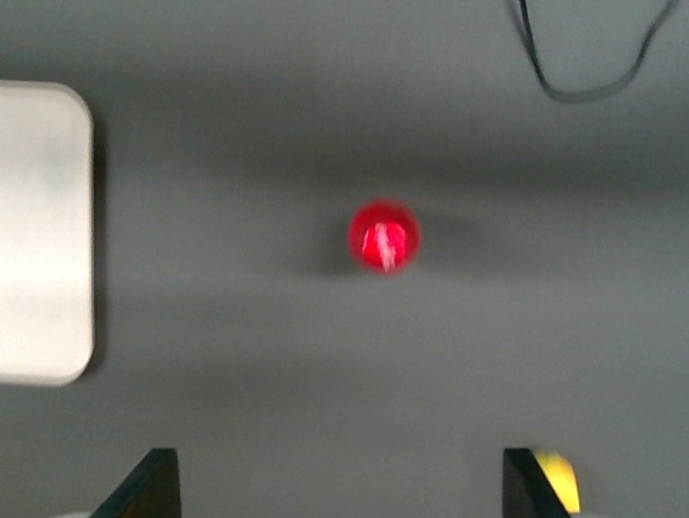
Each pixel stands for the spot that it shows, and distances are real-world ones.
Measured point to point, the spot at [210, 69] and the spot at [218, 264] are 0.173 m apart.
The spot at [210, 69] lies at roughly 0.490 m from the camera.
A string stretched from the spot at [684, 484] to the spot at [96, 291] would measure 0.584 m.
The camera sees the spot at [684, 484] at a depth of 0.504 m.
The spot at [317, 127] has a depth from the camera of 0.491 m.
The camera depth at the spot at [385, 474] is 0.516 m.
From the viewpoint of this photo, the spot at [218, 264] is 0.505 m away.
